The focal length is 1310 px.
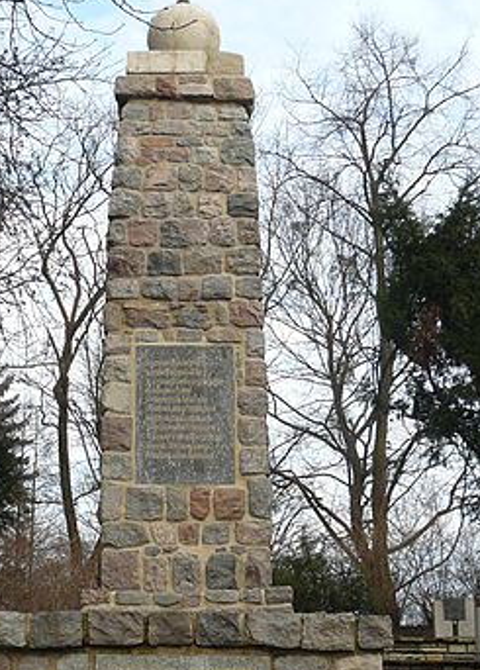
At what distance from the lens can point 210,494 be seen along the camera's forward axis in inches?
279

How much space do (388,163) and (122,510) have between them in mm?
16045

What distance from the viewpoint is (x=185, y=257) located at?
7485mm

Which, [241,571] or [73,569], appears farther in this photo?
[73,569]

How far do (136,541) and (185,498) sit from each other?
355 millimetres

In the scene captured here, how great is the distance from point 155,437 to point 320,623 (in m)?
1.46

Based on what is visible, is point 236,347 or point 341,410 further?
point 341,410

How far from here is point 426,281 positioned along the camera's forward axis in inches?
765

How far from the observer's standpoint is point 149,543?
698 centimetres

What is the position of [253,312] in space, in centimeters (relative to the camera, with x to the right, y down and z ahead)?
(8, -13, 741)

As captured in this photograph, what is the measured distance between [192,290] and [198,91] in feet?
4.09

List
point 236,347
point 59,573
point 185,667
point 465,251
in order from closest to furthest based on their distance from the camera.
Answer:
point 185,667
point 236,347
point 465,251
point 59,573

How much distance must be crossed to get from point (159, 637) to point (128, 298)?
2.02 meters

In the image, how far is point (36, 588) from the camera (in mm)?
23192

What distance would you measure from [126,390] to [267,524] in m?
1.06

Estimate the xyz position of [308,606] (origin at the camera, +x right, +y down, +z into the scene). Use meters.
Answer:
(0.91, 3.61, 17.28)

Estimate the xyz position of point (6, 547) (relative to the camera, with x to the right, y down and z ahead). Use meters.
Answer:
(-4.40, 4.01, 24.34)

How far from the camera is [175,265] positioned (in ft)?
24.5

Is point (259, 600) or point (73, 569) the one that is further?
point (73, 569)

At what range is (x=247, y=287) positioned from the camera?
746cm

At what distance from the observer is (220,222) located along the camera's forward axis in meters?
7.59

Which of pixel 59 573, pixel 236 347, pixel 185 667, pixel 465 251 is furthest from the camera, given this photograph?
pixel 59 573

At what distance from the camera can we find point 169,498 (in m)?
7.06
